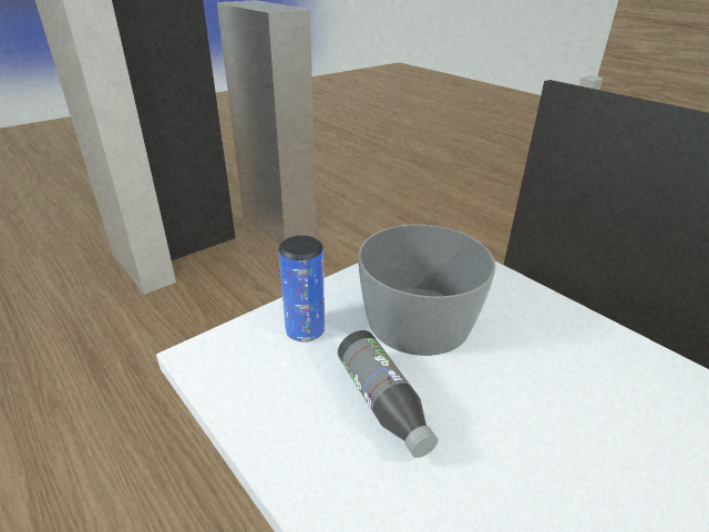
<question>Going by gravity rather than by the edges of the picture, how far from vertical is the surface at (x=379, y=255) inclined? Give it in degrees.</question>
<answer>7 degrees</answer>
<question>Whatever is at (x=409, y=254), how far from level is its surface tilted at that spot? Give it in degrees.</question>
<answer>82 degrees</answer>
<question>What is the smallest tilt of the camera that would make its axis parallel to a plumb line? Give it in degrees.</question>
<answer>57 degrees</answer>
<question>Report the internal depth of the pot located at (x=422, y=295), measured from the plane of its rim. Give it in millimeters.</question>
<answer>100 millimetres</answer>
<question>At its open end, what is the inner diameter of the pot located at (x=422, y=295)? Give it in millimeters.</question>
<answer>166 millimetres</answer>
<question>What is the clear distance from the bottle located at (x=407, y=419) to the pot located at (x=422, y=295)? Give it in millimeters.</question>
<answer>20 millimetres</answer>
